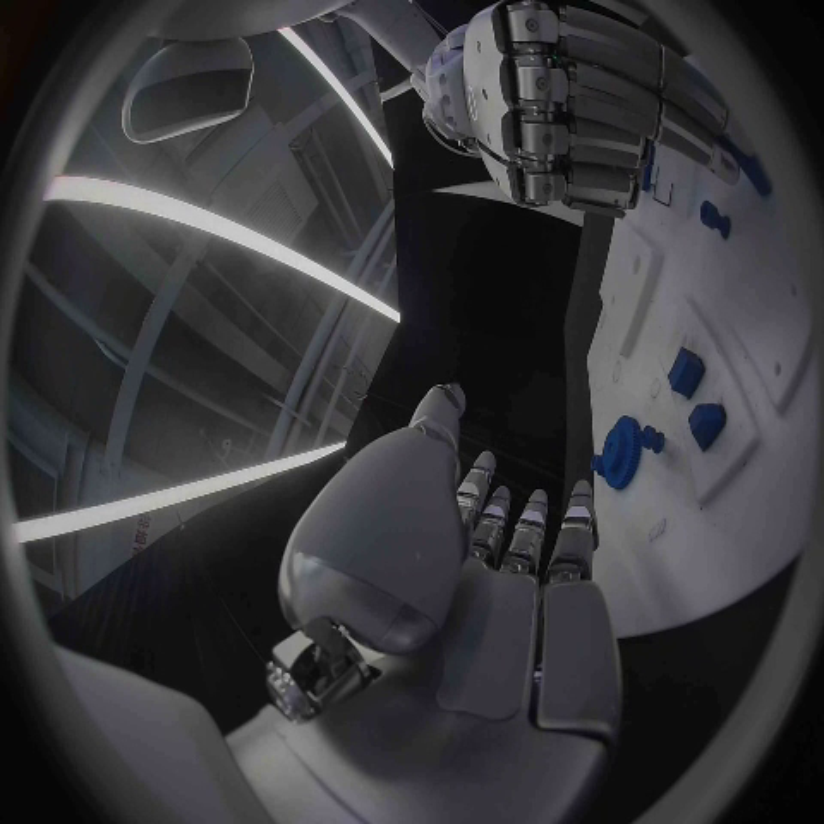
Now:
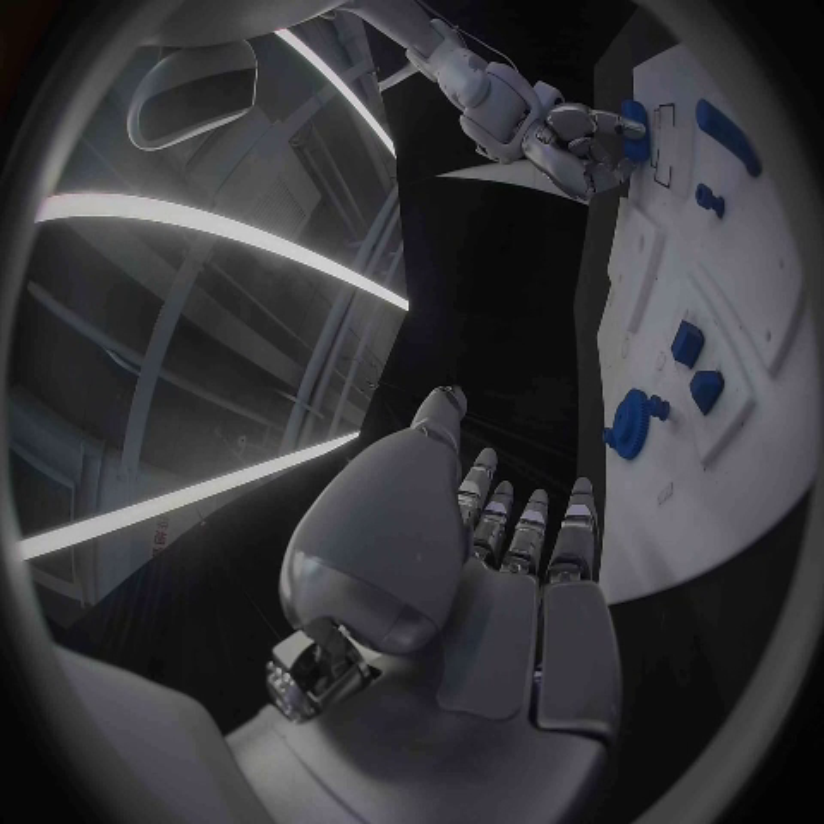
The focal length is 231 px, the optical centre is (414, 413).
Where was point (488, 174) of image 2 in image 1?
[483, 191]
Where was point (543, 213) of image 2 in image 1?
[537, 233]
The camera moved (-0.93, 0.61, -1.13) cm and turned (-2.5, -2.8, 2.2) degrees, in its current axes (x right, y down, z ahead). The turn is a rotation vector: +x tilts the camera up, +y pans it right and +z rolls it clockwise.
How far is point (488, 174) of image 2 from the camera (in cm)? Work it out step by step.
Same point in image 1: (483, 191)
Lens distortion: too large to triangulate
Estimated depth ≈ 88.6 cm
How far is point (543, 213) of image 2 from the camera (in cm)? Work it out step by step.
Same point in image 1: (537, 233)
Lens distortion: too large to triangulate
Estimated depth ≈ 87.8 cm
